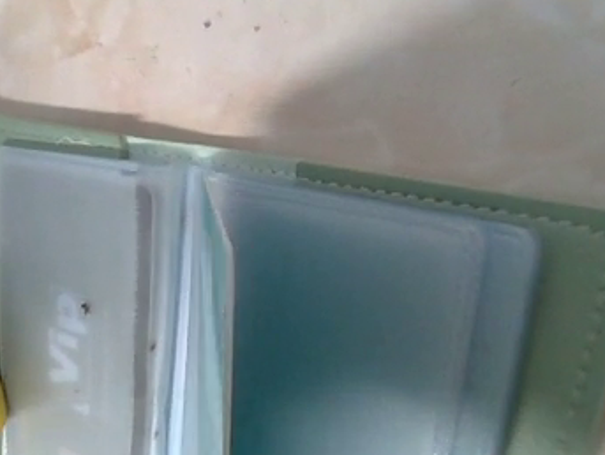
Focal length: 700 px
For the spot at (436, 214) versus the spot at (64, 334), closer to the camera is the spot at (436, 214).
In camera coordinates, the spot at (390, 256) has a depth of 4.8 inches.
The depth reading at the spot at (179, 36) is 5.8 inches.
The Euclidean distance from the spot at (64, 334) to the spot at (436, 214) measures 3.7 inches.
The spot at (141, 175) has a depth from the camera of 5.7 inches.
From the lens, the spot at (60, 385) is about 6.5 inches away.
